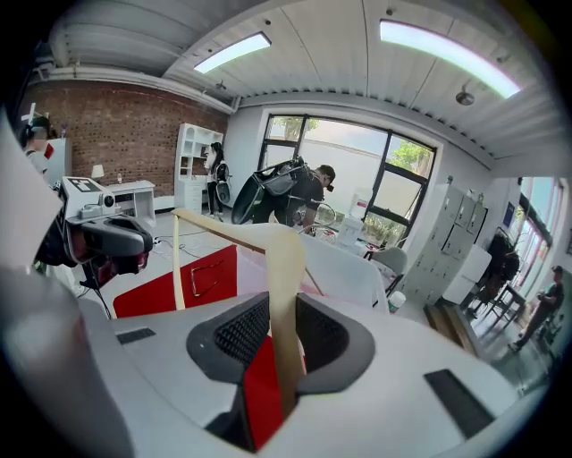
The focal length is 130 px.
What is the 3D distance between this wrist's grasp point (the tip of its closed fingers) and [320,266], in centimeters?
38.5

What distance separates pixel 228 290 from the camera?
17.70 inches

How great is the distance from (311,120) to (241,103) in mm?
1832

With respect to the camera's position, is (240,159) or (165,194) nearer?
(165,194)

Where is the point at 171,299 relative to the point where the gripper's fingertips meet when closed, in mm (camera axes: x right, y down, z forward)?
(-365, 193, 231)

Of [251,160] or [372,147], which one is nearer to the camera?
[372,147]

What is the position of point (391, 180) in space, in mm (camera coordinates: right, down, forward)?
(2083, -864, 2089)

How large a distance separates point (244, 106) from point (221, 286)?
391.5cm

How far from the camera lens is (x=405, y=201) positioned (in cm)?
206.4

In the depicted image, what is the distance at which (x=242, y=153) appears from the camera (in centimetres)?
308.2

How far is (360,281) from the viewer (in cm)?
38.5

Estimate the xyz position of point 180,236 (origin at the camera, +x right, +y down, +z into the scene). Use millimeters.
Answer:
(-1695, 185, 1906)

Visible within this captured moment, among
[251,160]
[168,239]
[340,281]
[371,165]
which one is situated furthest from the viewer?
[251,160]

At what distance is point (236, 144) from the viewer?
3092 mm

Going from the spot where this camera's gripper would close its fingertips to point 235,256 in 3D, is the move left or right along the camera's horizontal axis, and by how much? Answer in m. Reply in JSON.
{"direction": "left", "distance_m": 0.230}

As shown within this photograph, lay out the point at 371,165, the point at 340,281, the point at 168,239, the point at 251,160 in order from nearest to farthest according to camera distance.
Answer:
the point at 340,281, the point at 168,239, the point at 371,165, the point at 251,160

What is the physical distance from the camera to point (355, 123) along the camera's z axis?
6.943ft

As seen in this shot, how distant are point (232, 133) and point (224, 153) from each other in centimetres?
57.8

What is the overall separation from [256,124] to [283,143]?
0.828 m

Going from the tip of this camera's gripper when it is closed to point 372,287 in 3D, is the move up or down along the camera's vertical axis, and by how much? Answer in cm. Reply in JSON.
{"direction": "down", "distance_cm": 12.9}

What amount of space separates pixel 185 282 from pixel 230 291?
177 millimetres

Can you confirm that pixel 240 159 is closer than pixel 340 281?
No

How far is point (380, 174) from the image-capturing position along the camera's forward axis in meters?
2.145

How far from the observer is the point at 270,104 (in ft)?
8.004

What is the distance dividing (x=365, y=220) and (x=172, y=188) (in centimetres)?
430.6

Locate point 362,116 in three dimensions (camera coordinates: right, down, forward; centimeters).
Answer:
(143.8, -196.6, 182.8)

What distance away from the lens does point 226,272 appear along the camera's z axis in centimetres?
53.2
